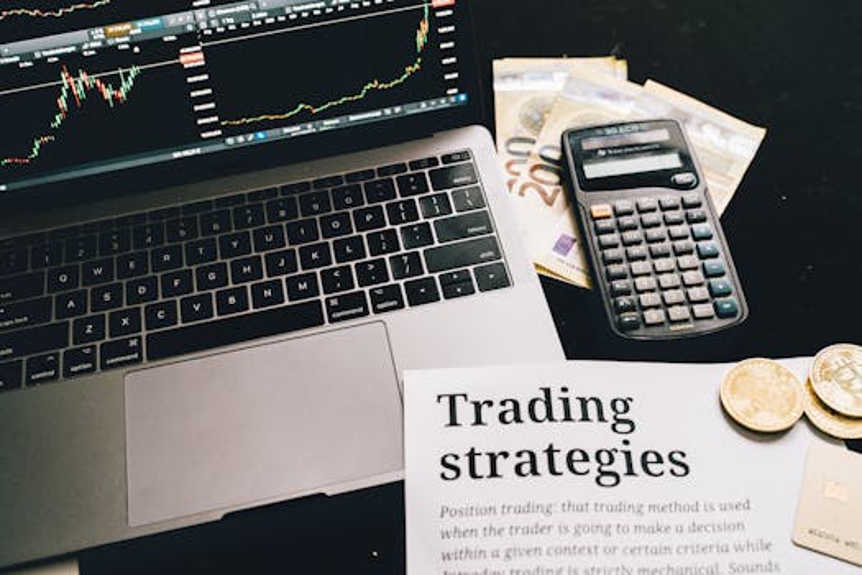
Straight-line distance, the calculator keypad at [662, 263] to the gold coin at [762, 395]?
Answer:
about 9 cm
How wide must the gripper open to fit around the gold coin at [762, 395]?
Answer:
about 4 cm
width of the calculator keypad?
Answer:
about 7 cm
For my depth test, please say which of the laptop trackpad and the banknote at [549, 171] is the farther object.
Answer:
the banknote
